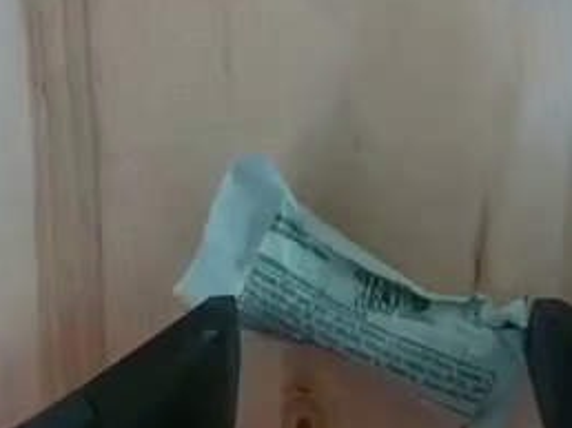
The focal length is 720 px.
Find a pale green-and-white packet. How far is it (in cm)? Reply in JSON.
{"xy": [322, 296], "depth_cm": 11.0}
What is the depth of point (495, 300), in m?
0.12
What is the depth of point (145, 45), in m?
0.12
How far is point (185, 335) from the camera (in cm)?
9.0
